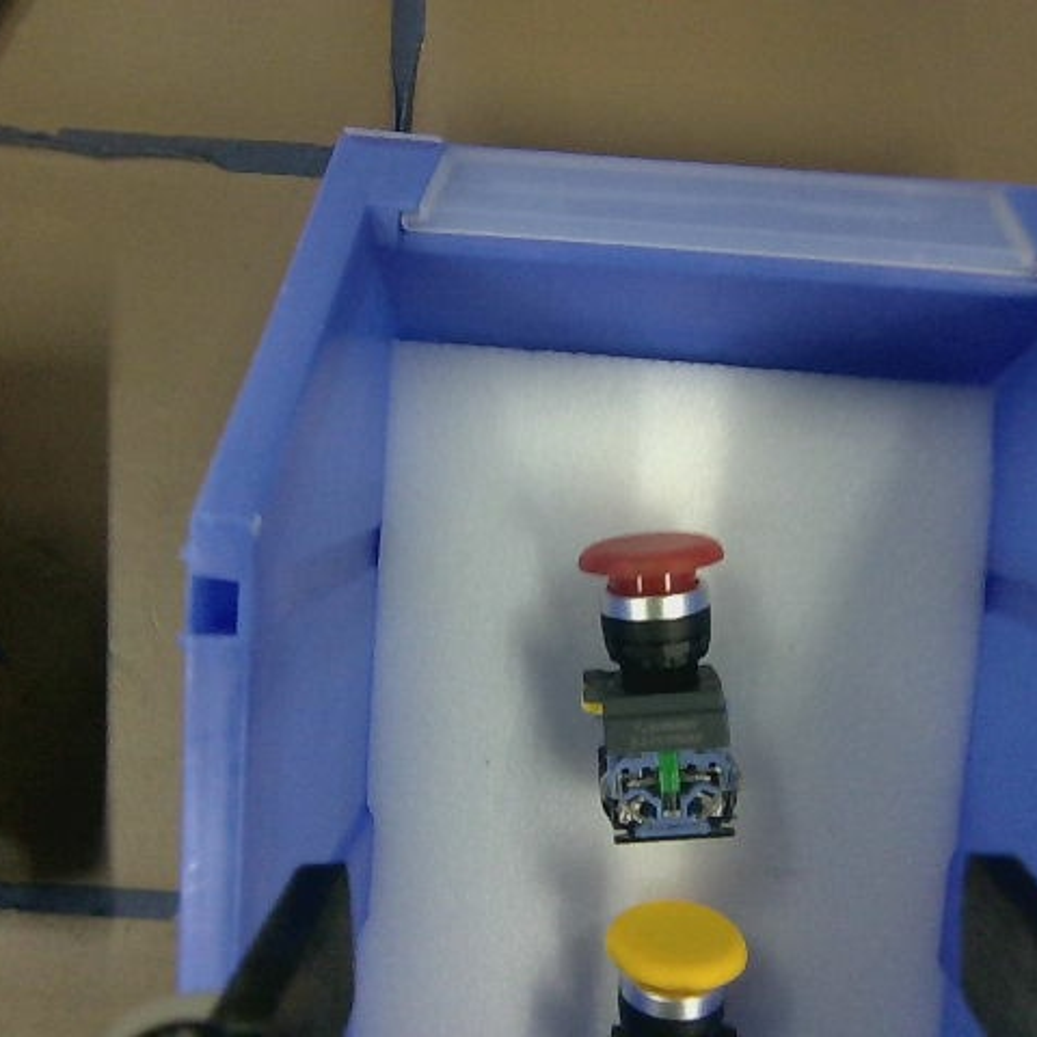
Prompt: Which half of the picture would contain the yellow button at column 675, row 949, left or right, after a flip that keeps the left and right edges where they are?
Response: right

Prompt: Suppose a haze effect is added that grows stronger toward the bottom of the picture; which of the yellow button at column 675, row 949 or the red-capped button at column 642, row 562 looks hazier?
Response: the yellow button

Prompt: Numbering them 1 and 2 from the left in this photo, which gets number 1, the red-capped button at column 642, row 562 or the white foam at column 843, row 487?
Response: the red-capped button

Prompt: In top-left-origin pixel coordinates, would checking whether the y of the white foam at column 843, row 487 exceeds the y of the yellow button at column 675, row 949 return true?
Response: no

